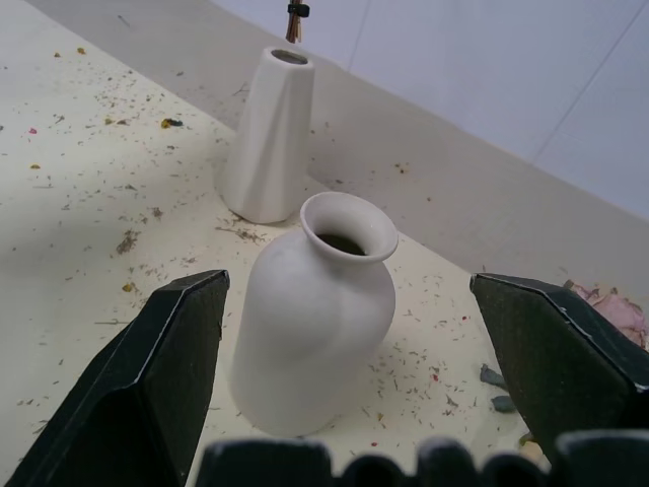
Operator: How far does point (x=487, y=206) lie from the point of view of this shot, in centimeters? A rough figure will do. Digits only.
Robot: 53
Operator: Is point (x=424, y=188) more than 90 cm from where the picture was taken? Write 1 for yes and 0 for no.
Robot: 0
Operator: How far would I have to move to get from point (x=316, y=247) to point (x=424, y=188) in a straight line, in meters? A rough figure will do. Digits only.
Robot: 0.38
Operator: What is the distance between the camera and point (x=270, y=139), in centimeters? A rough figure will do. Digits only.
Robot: 33
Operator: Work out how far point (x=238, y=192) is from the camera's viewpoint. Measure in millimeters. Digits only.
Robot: 357
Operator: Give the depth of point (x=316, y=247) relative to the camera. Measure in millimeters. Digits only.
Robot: 169
